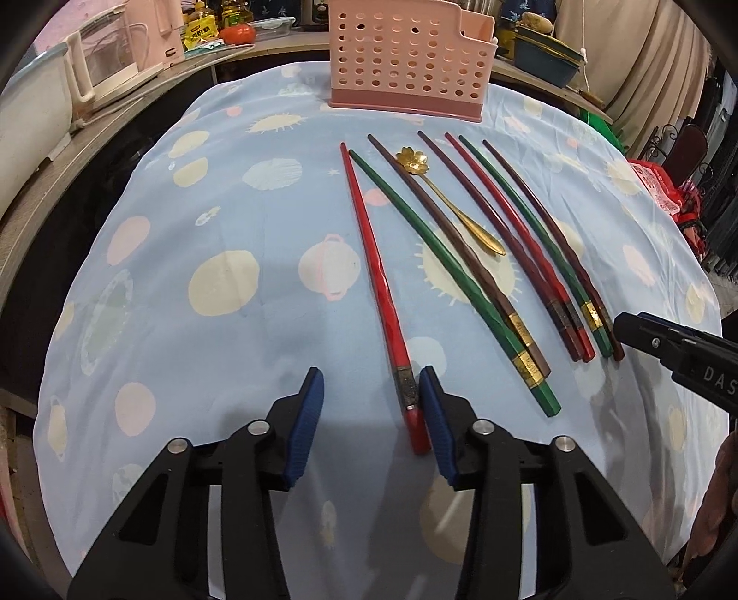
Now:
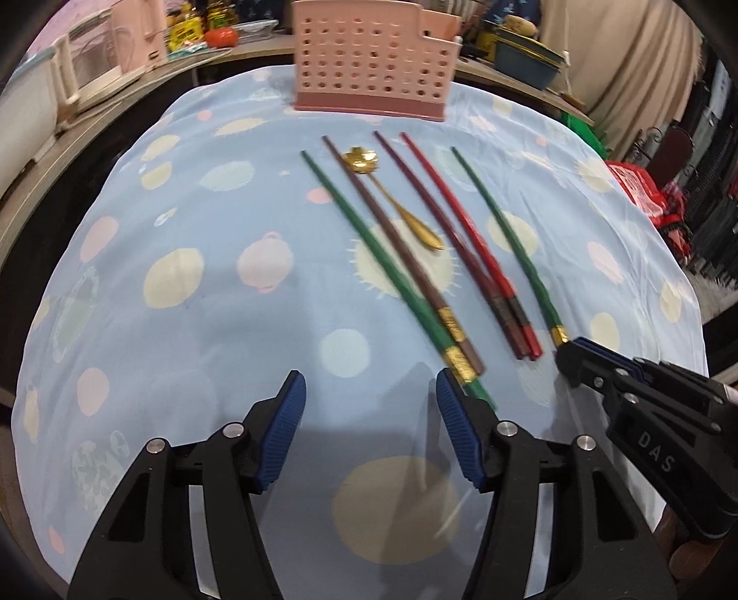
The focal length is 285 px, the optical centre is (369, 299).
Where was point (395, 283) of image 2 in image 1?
[465, 289]
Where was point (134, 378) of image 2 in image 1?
[186, 395]
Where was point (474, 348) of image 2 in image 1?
[540, 351]
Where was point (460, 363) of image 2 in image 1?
[529, 367]
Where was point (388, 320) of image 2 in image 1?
[462, 326]
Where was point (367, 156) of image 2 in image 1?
[418, 156]
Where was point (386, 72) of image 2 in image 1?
[425, 71]
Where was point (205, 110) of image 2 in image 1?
[234, 106]
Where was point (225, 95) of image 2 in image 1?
[253, 91]
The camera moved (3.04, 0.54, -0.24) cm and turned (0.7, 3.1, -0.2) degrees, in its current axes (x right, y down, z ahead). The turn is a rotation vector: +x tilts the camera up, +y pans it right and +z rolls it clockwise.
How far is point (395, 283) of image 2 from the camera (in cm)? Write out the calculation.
In image 1: (465, 289)
Lens distortion: small
Corrected for the turn = (465, 289) rotated by (-0.7, -3.1, 0.2) degrees = (448, 293)
Disparity in x = 448 − 395 = 53 px
Pixels from centre = 448 − 369 = 79 px
Depth = (focal length × move right − pixels from centre × move ahead) / disparity = (285 × 3.04 − 79 × (-0.24)) / 53 = (866.4 − (-18.96)) / 53 = 885.36 / 53 = 16.7 cm
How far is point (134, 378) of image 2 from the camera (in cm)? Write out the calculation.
In image 1: (186, 395)
Lens distortion: too large to triangulate
Depth ≈ 10.9 cm
